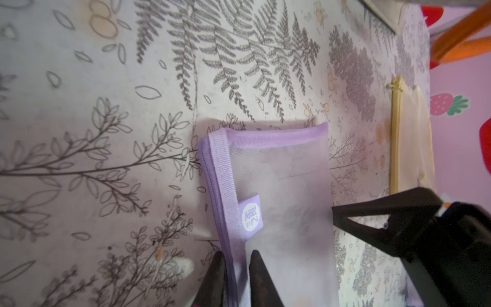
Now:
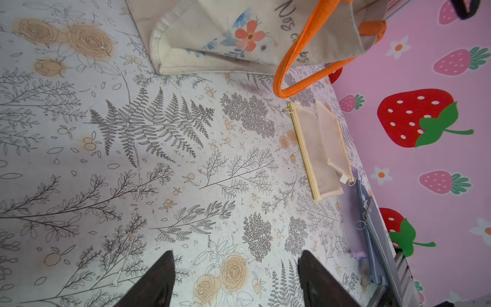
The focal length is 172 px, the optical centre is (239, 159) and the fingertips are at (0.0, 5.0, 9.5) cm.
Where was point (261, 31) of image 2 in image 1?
out of view
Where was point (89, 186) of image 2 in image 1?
[88, 125]
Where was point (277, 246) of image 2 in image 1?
[347, 283]
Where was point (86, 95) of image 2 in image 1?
out of view
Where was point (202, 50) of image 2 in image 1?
out of view
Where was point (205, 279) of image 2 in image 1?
out of view
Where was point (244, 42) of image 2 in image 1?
out of view
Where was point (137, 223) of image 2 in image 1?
[176, 226]
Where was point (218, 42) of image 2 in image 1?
out of view
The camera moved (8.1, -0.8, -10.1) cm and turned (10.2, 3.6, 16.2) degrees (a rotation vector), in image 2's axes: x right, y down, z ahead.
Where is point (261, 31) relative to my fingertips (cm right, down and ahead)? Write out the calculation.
In image 1: out of view, so can't triangulate
Estimated depth ≈ 22.9 cm
Right of the camera ≈ 2.9 cm
Down from the camera ≈ -16.0 cm
From the fingertips = (right, down, depth) − fingertips = (2.9, -16.0, 22.9) − (0.0, 5.0, 9.5) = (2.9, -21.0, 13.4) cm
Between the fingers? no
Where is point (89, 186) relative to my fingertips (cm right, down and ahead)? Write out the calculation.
In image 1: (88, 125)
Lens distortion: small
With the camera's turn undone = (88, 125) rotated by (-10.2, -3.6, -16.2) degrees = (68, 202)
Disparity in x = 68 − 89 = -21 px
Pixels from centre = 68 − 239 = -171 px
Depth = (focal length × move right − pixels from centre × move ahead) ÷ disparity = (172 × 8.1 − (-171) × (-10.1)) ÷ (-21) = (1393.2 − 1727.1) ÷ (-21) = -333.9 ÷ (-21) = 15.9 cm
Right of the camera ≈ -13.9 cm
Down from the camera ≈ 2.4 cm
From the fingertips = (right, down, depth) − fingertips = (-13.9, 2.4, 15.9) − (0.0, 5.0, 9.5) = (-13.9, -2.6, 6.4) cm
Between the fingers? no
